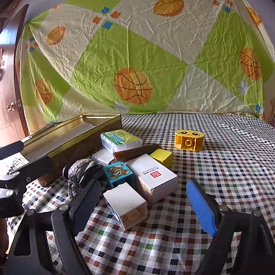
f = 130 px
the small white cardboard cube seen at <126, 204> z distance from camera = 11.2 cm.
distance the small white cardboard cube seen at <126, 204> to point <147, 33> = 55.5 cm.
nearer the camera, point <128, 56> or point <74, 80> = Point <128, 56>.
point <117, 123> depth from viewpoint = 35.7 cm.
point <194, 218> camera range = 11.4 cm.
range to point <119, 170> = 16.6 cm.
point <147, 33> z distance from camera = 39.2 cm.
